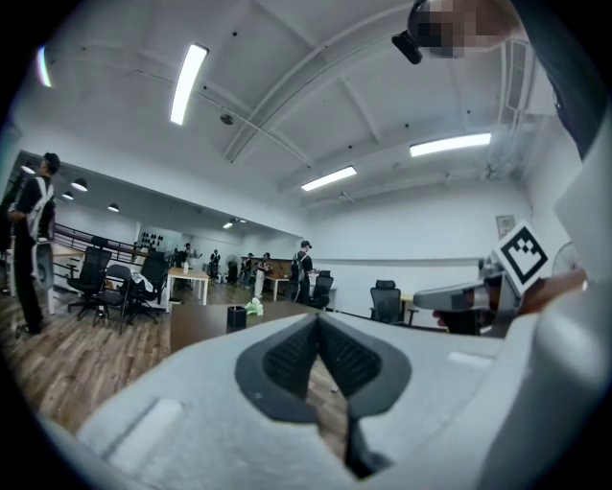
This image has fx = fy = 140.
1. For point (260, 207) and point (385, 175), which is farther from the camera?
point (260, 207)
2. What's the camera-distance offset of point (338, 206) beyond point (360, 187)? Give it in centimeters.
90 centimetres
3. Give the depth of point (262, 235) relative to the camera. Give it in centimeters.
655 centimetres
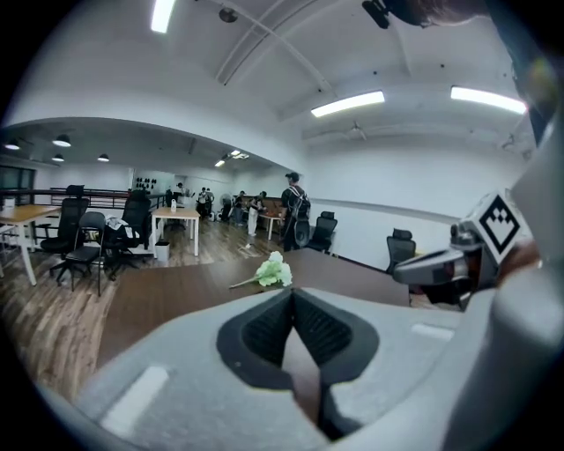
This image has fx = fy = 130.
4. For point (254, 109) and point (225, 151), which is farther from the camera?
point (225, 151)
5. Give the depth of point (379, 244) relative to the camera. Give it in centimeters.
269 centimetres
